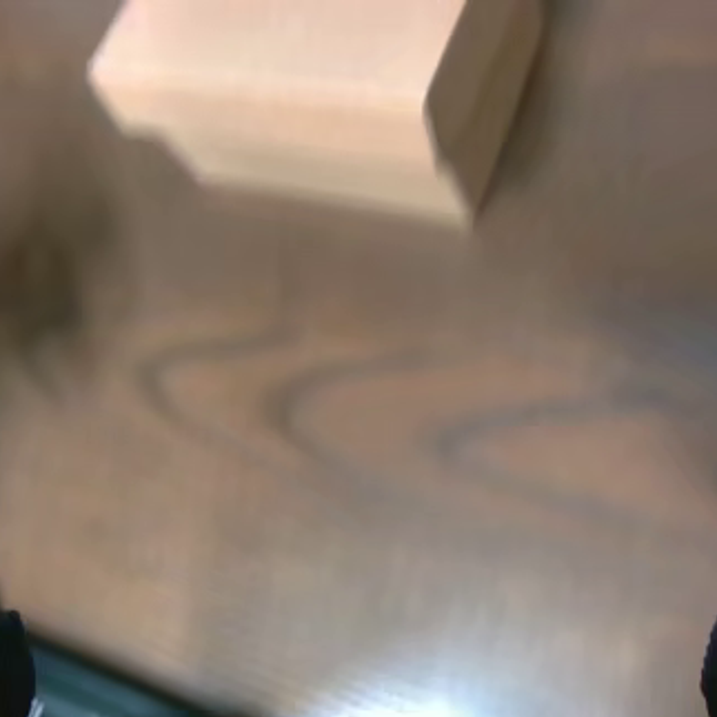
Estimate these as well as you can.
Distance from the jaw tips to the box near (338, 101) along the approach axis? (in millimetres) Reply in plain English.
The approach depth from the fingertips to the box near (338, 101) is about 272 millimetres.

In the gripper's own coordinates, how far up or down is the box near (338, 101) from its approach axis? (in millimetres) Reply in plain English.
The up/down offset of the box near (338, 101) from the tool axis, in the end effector's frame, is 58 millimetres up.

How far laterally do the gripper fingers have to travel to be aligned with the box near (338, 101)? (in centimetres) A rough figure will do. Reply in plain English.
The horizontal offset in the image from the tool tip to the box near (338, 101) is 1 centimetre left.

